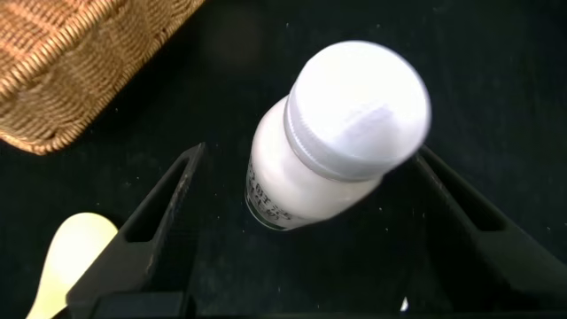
Question: Can you tell me which is farther away, the bottle near [337, 141] or the point at [495, 199]?
Answer: The point at [495, 199].

Question: distance from camera to the point at [243, 231]? Report lengths in inches.
Answer: 8.1 inches.

Question: Can you measure the bottle near [337, 141] to the point at [243, 231]? Report lengths in inches.
Answer: 5.7 inches.

Question: Range to the point at [249, 235]? Report lengths in inches.
Answer: 8.1 inches.

Question: How far would I have to move to get from the point at [249, 235] to the point at [467, 190] in a straight line? Report lengths in inches.
Answer: 5.9 inches.

